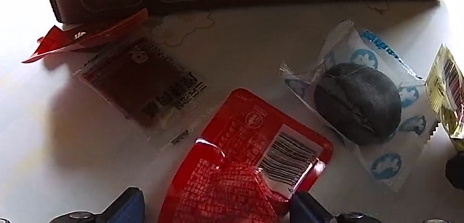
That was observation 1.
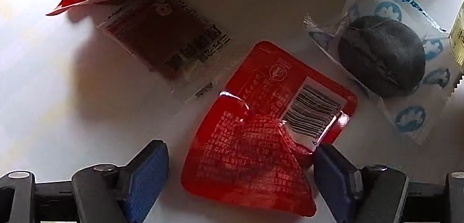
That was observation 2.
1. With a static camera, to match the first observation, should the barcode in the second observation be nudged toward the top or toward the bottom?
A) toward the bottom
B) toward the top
A) toward the bottom
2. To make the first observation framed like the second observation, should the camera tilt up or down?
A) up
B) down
B) down
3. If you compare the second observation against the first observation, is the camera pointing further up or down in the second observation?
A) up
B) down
B) down
